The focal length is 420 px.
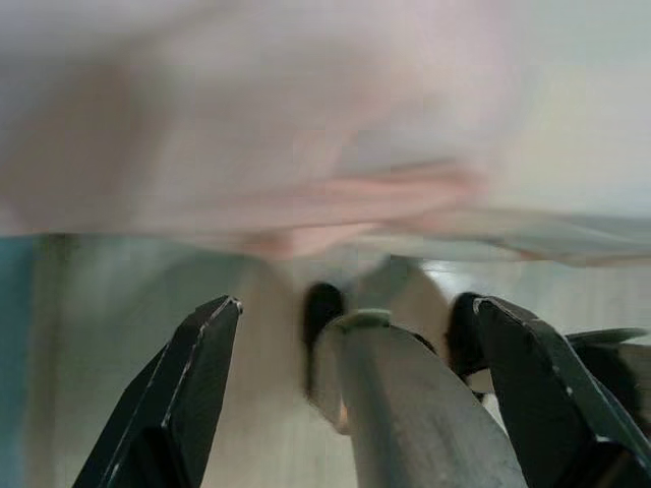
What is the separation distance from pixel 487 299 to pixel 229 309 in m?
0.07

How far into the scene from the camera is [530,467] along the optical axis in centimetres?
8.3

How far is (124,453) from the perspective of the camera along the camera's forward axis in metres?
0.06

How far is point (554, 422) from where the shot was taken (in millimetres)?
75

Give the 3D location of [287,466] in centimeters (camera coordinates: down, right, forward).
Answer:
(33.4, -6.3, 61.4)

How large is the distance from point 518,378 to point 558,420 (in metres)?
0.02

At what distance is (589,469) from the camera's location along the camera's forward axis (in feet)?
0.22

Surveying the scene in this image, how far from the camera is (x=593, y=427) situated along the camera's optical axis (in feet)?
0.21

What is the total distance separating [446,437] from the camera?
17.4 centimetres

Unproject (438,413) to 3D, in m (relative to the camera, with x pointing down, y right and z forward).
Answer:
(0.078, 0.050, 0.188)

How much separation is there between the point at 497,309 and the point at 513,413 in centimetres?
2.4

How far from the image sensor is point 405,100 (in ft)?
0.41

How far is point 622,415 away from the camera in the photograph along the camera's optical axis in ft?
0.23

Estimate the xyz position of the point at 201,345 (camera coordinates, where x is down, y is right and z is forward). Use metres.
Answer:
(0.020, -0.025, 0.082)

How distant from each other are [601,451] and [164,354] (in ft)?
0.25

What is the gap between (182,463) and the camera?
0.229 feet

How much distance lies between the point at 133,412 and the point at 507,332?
7.9 centimetres
